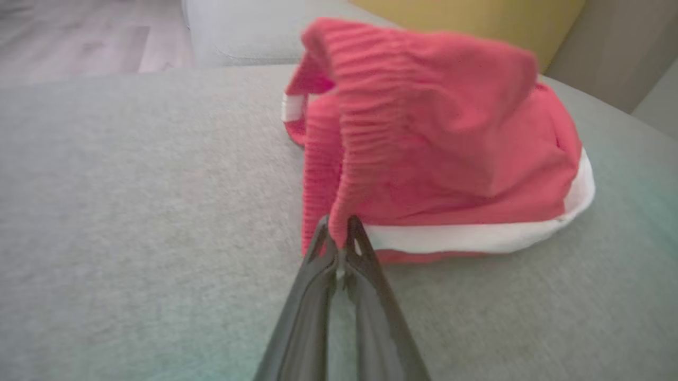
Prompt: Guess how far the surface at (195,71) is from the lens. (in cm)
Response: 26.5 centimeters

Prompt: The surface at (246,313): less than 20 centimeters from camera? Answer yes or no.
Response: yes

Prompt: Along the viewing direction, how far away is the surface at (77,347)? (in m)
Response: 0.085 meters

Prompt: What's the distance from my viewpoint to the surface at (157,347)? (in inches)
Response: 3.5 inches

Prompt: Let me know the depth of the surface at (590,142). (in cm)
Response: 25.8 centimeters

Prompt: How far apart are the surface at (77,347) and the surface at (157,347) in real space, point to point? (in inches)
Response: 1.1 inches

